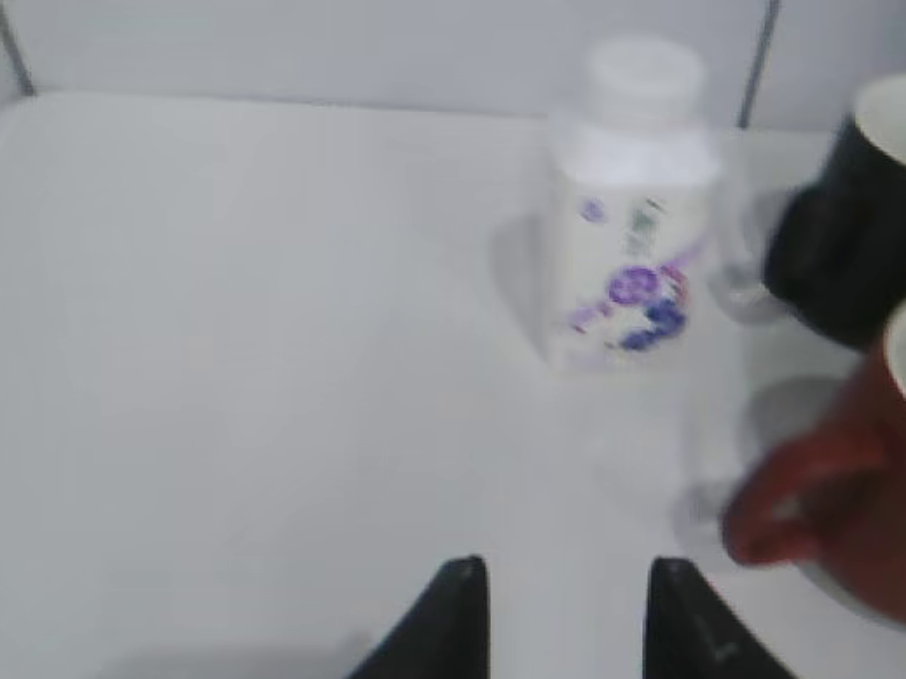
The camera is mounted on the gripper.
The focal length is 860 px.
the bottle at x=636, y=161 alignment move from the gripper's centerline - right by 2.5 cm, up by 4.5 cm
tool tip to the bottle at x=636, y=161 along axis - 19.1 cm
